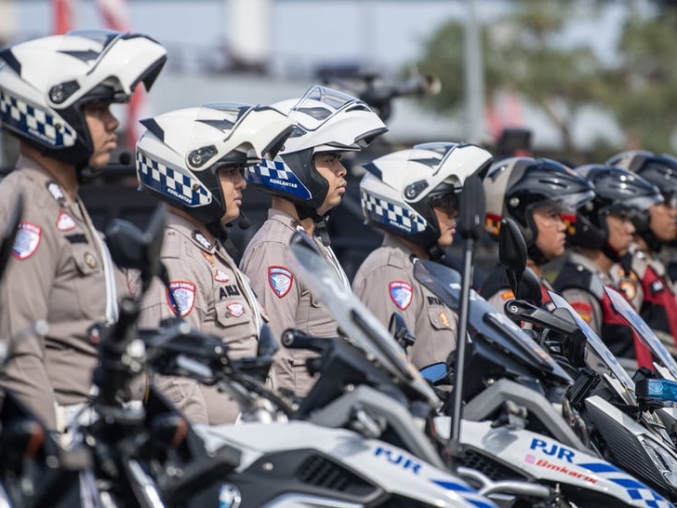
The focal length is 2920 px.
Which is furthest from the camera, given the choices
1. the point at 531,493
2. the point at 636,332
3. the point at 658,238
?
the point at 658,238

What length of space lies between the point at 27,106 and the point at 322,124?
3755 millimetres

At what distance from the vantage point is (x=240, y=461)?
813 centimetres

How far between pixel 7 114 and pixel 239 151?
1777 millimetres

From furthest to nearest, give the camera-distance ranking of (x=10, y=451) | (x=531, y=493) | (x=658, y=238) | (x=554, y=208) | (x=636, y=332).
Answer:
1. (x=658, y=238)
2. (x=554, y=208)
3. (x=636, y=332)
4. (x=531, y=493)
5. (x=10, y=451)

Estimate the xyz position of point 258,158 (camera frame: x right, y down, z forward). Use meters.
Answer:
(-0.31, -0.37, 11.31)

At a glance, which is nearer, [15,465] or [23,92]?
[15,465]

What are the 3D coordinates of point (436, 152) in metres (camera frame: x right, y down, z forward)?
(0.46, -0.48, 13.66)

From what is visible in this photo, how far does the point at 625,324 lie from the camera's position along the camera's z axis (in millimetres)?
12788

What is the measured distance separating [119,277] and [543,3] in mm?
53730

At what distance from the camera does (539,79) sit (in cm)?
6132

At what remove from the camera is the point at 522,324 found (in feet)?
38.6

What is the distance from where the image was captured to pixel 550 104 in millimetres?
63784

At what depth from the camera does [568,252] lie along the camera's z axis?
16389mm

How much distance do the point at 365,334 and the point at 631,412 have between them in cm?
266

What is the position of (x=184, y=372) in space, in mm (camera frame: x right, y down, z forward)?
(-442, 340, 8398)

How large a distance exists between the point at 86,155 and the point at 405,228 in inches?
151

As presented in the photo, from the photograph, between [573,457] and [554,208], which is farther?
[554,208]

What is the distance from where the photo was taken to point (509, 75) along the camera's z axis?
61.5m

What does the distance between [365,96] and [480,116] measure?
73.7ft

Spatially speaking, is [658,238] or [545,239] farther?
[658,238]

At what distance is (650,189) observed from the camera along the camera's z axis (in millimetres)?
16555

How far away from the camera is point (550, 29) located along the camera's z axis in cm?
6307
